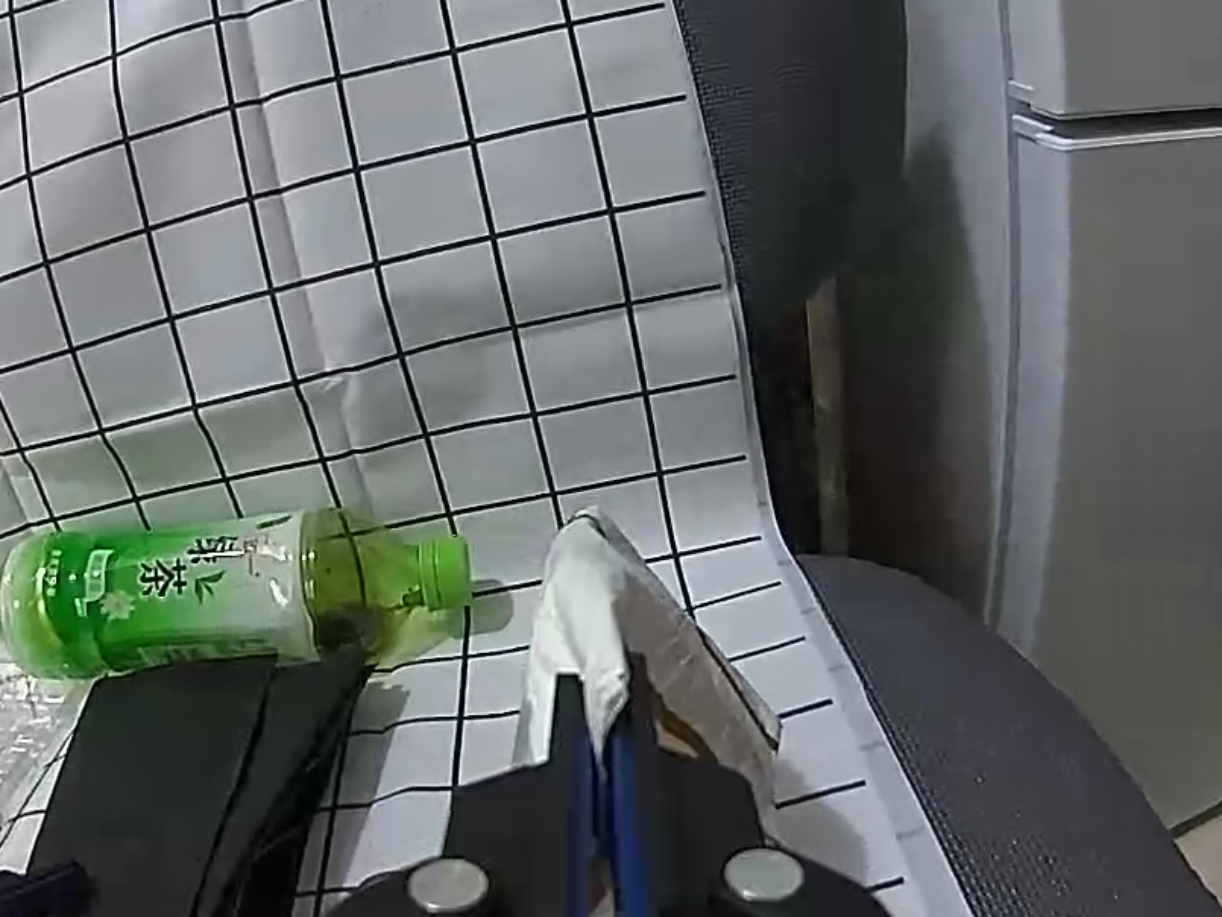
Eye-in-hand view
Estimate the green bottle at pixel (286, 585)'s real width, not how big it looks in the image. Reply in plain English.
The real width of the green bottle at pixel (286, 585) is roughly 5.3 cm.
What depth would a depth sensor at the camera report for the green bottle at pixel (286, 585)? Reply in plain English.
The range from the camera to the green bottle at pixel (286, 585) is 34.9 cm.
